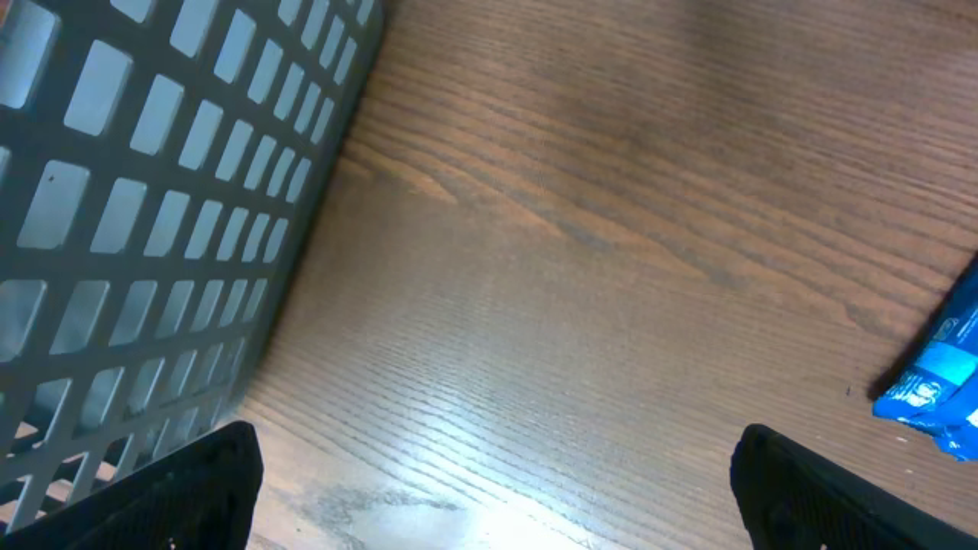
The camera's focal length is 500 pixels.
to reach the blue packet located at (928, 402) do the jaws go right?
yes

How much reach is still needed along the approach axis to get level with the blue packet located at (928, 402)?
5.4 in

